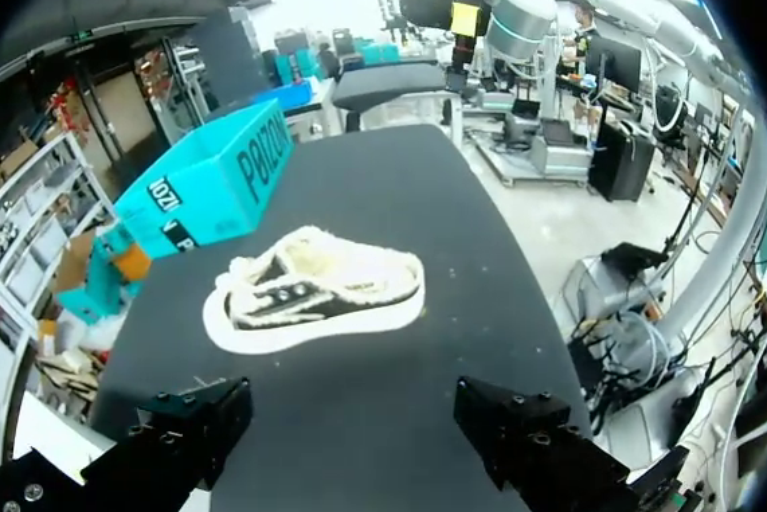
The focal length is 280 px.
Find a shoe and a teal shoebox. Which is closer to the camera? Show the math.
Shoe: pixel (319, 285), depth ≈ 24.5 cm
Teal shoebox: pixel (207, 188), depth ≈ 39.6 cm
Comparison: 24.5 < 39.6
Closer: shoe
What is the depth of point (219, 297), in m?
0.31
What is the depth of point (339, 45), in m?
2.89
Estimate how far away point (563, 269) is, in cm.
111.8
